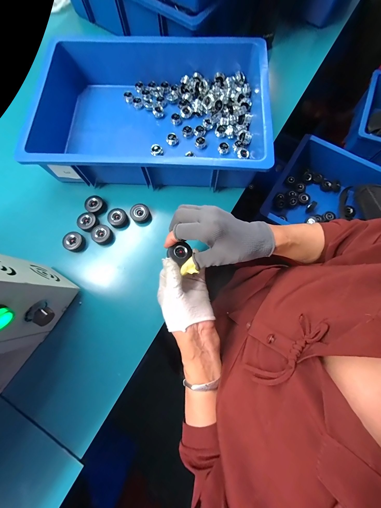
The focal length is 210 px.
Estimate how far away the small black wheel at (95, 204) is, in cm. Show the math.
Edges: (84, 205), (107, 205)
True size: about 4.7 cm
Size in the image = 107 - 84 = 23 px
Distance from the camera = focal length * true size / size in the image = 210 * 4.7 / 23 = 42.9 cm
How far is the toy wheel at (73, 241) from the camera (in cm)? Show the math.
Edges: (62, 241), (85, 241)
True size: about 4.6 cm
Size in the image = 85 - 62 = 23 px
Distance from the camera = focal length * true size / size in the image = 210 * 4.6 / 23 = 42.0 cm
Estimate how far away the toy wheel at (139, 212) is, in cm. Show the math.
Edges: (129, 213), (150, 213)
True size: about 4.3 cm
Size in the image = 150 - 129 = 21 px
Distance from the camera = focal length * true size / size in the image = 210 * 4.3 / 21 = 43.0 cm
